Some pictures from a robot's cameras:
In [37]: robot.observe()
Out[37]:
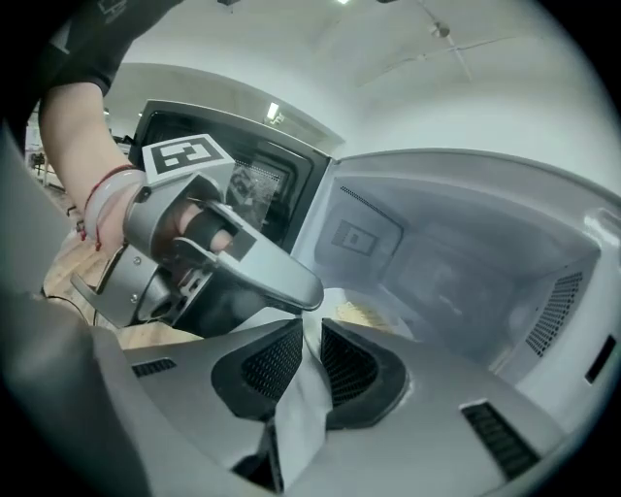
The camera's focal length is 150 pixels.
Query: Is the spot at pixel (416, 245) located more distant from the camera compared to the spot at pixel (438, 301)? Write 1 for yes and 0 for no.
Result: 1
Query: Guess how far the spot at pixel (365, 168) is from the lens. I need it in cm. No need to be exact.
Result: 16
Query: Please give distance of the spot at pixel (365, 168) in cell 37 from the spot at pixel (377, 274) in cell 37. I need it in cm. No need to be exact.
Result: 30
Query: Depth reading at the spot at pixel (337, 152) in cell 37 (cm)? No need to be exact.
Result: 219
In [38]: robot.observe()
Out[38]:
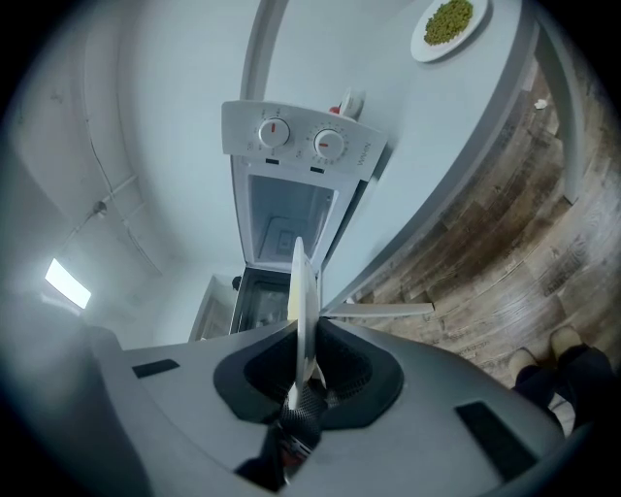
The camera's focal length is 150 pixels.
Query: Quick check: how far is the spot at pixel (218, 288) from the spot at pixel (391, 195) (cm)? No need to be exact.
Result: 334
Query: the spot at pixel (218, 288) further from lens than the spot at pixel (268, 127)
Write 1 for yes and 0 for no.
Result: 1
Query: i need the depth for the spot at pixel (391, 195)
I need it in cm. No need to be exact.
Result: 19
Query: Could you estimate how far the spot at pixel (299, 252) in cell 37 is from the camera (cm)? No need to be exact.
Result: 26
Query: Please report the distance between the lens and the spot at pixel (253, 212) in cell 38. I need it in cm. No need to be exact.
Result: 32
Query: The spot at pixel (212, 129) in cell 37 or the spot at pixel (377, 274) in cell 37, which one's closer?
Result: spot at pixel (212, 129) in cell 37
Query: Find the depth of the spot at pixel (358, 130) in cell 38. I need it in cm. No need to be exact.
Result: 16
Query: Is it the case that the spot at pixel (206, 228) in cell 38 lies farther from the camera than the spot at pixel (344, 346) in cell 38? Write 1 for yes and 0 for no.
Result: 1
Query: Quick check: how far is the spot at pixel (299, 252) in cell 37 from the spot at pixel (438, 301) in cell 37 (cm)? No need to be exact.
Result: 31
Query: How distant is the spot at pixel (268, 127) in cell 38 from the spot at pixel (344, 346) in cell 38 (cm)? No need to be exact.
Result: 24
